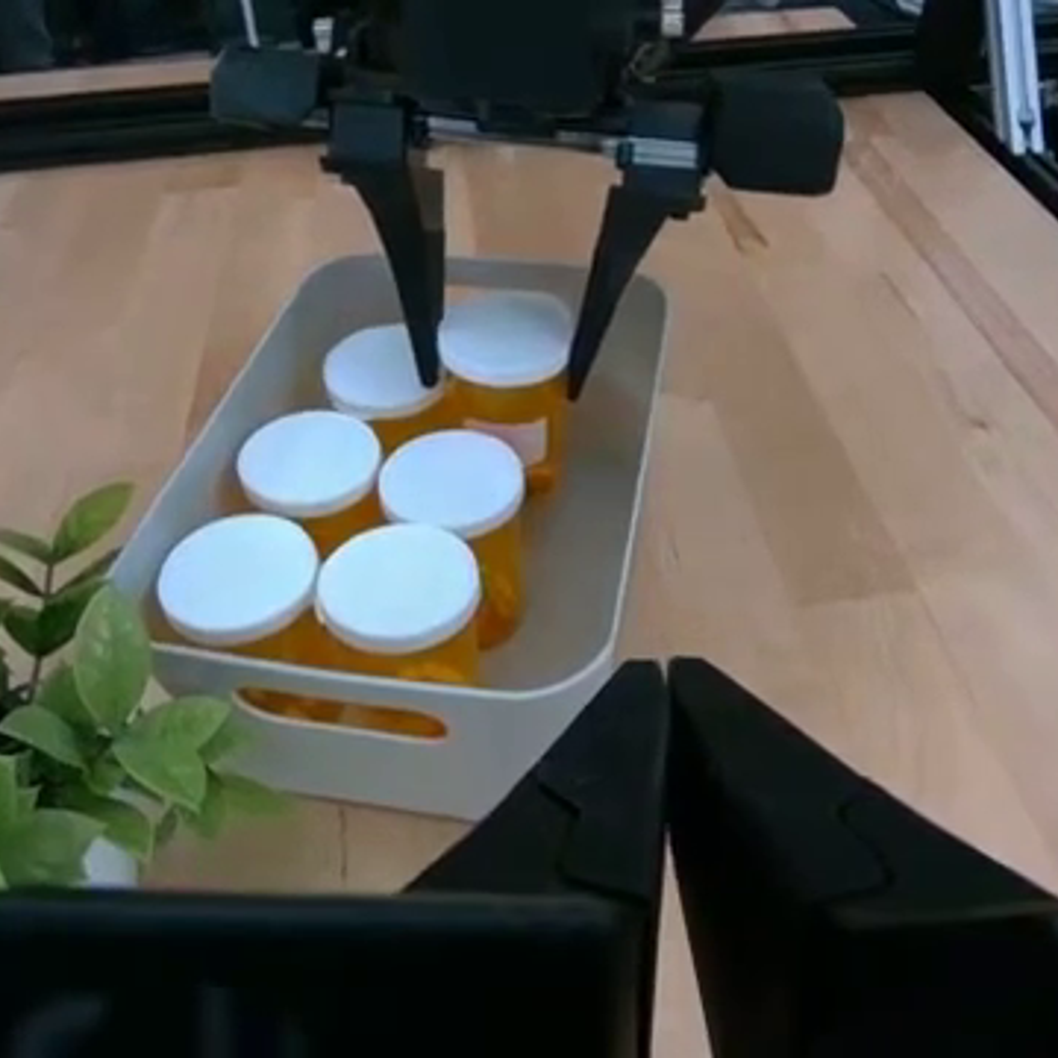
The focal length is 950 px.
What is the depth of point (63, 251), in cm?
50.8
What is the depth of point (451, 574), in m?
0.250
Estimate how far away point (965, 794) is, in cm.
26.9
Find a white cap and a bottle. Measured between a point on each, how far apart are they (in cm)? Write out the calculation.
White cap: pixel (398, 586), depth: about 24.6 cm
Bottle: pixel (509, 327), depth: about 31.9 cm
Difference in the image plane: about 8.7 cm
Depth difference = 31.9 - 24.6 = 7.3 cm
Straight-line distance = sqrt(difference in the image plane^2 + depth difference^2) = sqrt(8.7^2 + 7.3^2) = 11.4 cm
